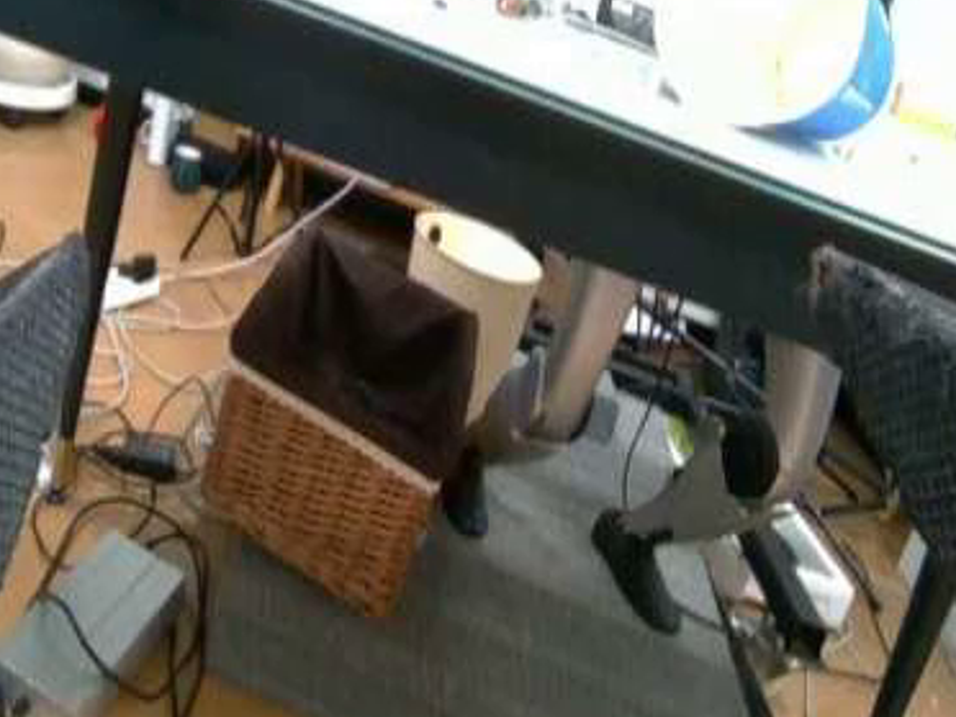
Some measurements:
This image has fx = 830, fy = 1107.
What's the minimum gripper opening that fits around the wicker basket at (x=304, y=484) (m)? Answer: Around 0.181 metres
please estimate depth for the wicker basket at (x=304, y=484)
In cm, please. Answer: Around 111.2 centimetres
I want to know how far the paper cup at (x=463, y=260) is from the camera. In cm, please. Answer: Around 146.6 centimetres
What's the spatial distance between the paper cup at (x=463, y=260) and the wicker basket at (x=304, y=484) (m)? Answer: Around 0.490 metres
